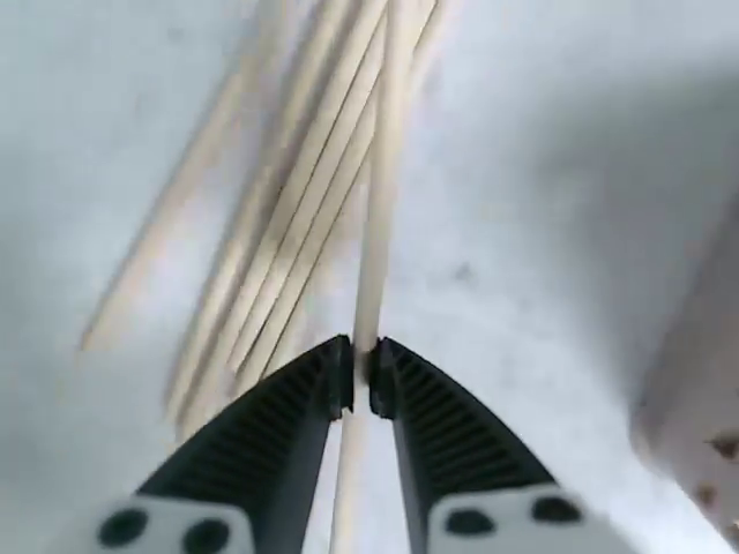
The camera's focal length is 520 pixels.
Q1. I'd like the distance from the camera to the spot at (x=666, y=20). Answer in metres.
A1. The depth is 0.141 m.

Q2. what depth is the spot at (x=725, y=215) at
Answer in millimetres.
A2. Around 156 mm.

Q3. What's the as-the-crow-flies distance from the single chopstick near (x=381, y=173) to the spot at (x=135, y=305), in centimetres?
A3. My estimate is 9.5 cm.

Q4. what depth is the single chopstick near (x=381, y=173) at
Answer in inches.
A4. About 5.2 in.

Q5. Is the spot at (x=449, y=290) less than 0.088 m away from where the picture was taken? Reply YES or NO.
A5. NO

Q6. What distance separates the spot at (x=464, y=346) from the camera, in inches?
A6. Looks like 6.7 in.

